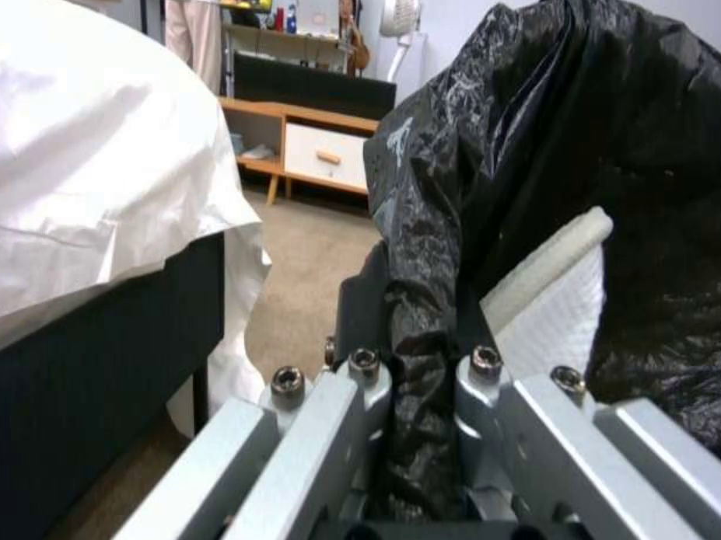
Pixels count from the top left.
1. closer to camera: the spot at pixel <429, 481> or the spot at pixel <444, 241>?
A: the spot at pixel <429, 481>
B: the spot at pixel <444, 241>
A
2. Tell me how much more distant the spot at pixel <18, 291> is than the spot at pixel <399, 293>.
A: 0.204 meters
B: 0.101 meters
A
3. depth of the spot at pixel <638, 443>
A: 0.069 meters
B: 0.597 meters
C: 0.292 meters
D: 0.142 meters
A
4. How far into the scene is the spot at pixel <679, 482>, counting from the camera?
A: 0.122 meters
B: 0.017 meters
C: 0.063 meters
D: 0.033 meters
C
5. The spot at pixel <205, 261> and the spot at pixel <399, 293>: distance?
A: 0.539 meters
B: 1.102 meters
A
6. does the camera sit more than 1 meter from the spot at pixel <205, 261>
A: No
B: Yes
A
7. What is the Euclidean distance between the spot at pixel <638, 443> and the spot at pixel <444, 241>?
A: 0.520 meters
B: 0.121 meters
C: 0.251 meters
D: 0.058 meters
D
